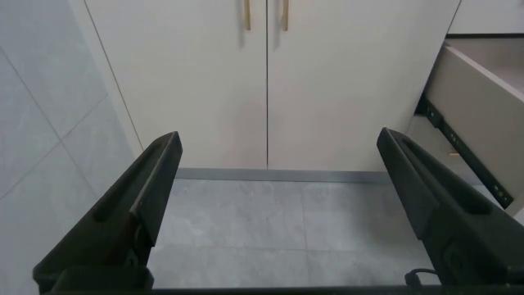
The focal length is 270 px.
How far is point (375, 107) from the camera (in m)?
0.735
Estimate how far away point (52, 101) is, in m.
0.561
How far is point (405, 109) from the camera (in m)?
0.733
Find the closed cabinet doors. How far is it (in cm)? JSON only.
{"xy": [328, 82], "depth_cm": 69.3}
